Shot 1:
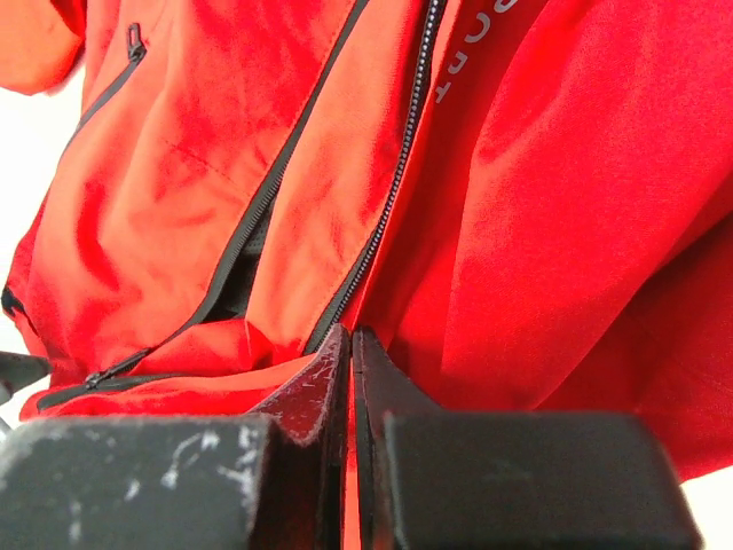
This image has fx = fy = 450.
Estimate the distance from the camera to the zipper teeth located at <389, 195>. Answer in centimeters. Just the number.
15.3
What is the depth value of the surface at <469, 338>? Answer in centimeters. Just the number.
14.2
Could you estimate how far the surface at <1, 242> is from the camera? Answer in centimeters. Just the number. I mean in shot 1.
62.4
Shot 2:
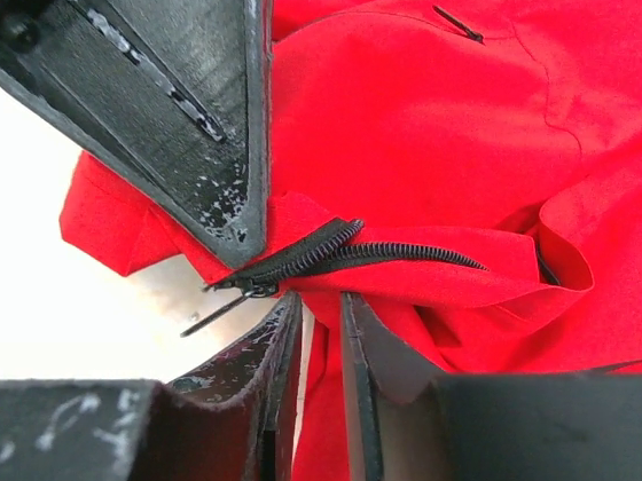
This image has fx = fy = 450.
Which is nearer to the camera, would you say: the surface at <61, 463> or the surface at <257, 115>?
surface at <61, 463>
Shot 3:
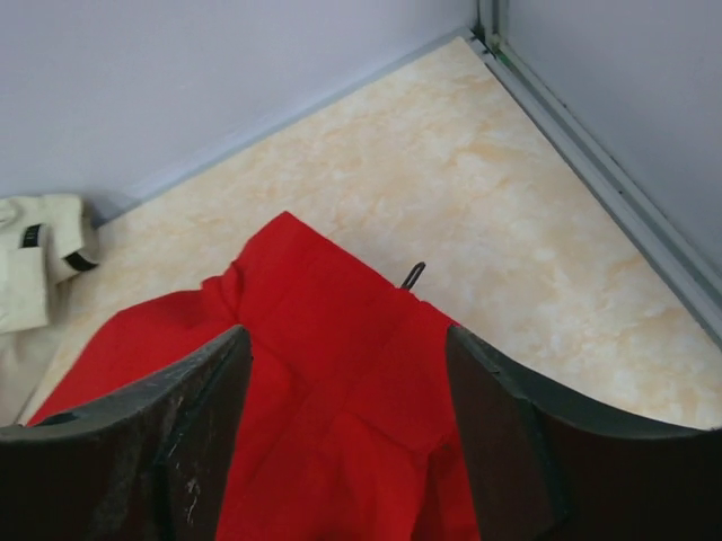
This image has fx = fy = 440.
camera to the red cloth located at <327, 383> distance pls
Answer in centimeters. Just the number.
25.2
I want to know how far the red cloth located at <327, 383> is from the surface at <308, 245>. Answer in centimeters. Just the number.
8.6
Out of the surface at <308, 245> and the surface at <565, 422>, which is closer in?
surface at <565, 422>
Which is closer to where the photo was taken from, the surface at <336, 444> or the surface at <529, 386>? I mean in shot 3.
surface at <529, 386>
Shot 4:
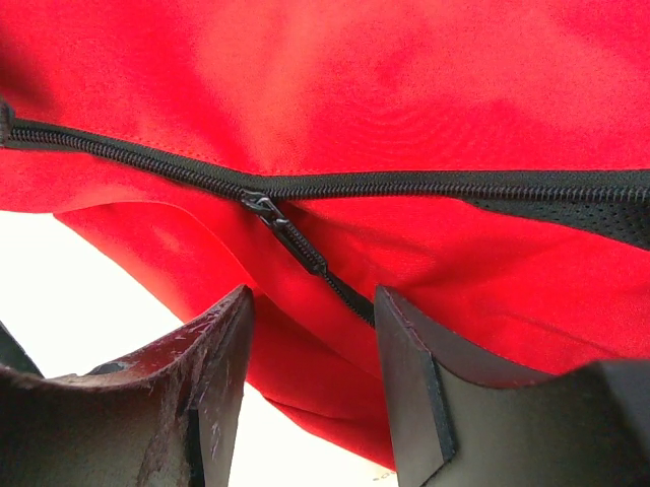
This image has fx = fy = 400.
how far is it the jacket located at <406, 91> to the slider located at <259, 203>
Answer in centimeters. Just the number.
5.6
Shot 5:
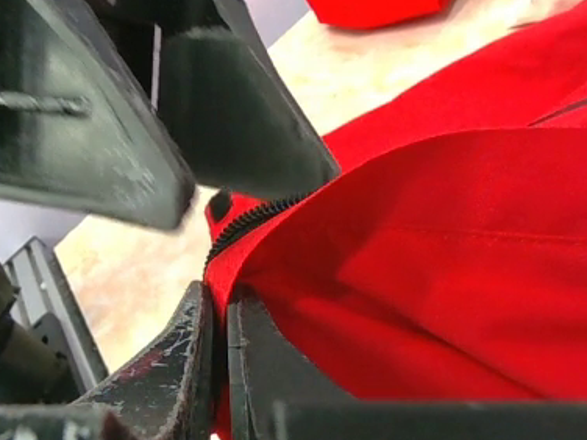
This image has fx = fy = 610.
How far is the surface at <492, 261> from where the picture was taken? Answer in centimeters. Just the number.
15.1
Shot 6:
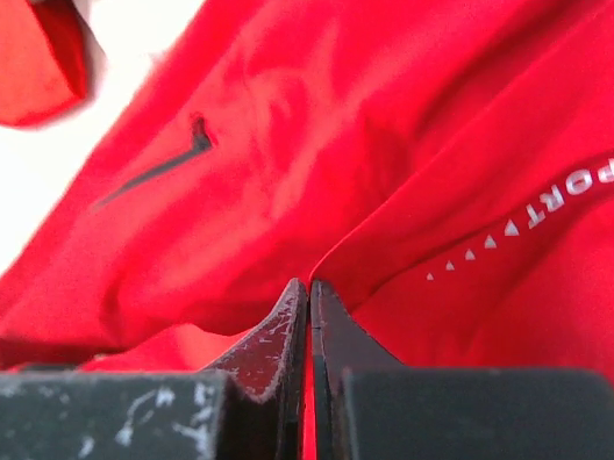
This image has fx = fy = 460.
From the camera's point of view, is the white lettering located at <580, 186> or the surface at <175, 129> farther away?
surface at <175, 129>
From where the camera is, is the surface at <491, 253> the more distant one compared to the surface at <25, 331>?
No
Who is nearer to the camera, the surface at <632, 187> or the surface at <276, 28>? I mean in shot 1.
surface at <632, 187>
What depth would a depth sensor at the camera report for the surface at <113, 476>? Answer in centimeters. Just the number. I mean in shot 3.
6.2
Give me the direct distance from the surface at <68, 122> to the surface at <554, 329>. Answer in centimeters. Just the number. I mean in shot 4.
17.5
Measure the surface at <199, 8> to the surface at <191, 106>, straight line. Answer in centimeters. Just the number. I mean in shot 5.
3.0
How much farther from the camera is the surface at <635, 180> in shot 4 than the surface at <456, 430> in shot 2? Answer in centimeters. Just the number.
7.1
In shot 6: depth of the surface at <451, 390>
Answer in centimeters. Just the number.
3.7
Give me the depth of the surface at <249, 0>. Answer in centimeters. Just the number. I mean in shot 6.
28.5
